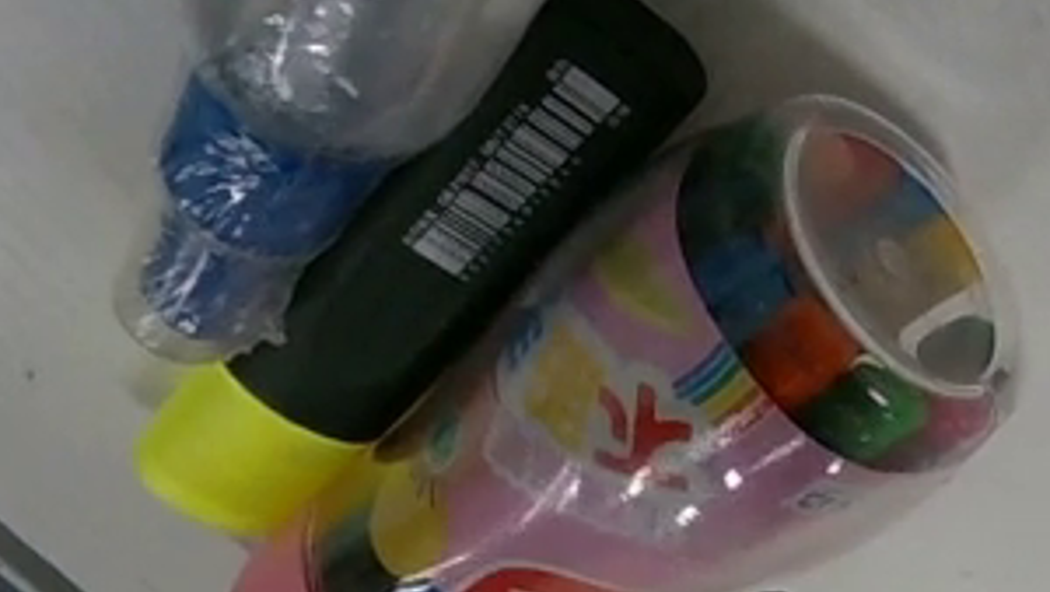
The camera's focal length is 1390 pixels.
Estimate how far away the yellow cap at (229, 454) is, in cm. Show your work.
True span ≈ 2.5 cm
Edges: (157, 414), (310, 500)
Span in pixels = √((310 − 157)² + (500 − 414)²) = 176 px
Distance from the camera = focal length × true span ÷ span in pixels = 1390 × 2.5 ÷ 176 = 19.7 cm
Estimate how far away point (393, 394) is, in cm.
18.6
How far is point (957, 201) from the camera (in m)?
0.16
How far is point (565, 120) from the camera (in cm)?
15.2
